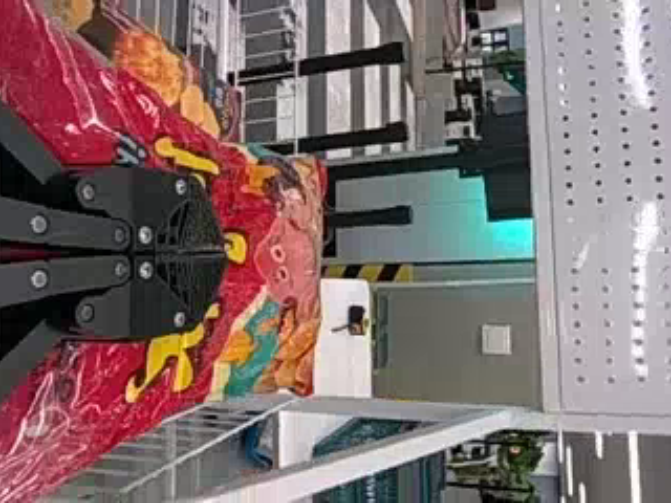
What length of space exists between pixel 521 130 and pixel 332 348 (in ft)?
2.674

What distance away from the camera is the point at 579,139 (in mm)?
405

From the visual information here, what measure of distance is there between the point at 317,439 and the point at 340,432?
0.088 meters

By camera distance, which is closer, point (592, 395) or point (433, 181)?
point (592, 395)

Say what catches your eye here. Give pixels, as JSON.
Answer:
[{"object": "red bag", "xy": [284, 242]}]

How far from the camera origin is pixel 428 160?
1.320 metres

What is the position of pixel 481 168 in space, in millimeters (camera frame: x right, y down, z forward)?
(414, -235, 1256)

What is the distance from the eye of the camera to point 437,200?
2.000 meters

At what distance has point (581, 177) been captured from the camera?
402 millimetres

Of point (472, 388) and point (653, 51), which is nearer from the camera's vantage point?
point (653, 51)

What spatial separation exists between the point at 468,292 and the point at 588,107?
1536 mm

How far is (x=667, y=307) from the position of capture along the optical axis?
37.1cm

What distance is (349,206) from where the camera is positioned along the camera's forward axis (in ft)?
7.081

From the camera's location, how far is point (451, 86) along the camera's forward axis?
23.505 ft

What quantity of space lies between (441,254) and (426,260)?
0.234ft

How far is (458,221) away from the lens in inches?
77.06

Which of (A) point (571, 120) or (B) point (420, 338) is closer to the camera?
(A) point (571, 120)

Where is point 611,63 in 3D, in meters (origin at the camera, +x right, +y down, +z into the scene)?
(0.258, -0.176, 0.401)
